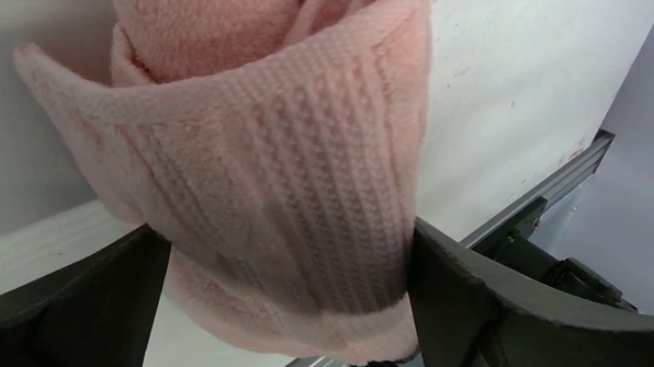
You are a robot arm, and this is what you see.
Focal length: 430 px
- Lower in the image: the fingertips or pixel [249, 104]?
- the fingertips
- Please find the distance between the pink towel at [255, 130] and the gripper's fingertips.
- 6.8 cm
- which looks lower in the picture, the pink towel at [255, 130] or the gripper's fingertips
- the gripper's fingertips
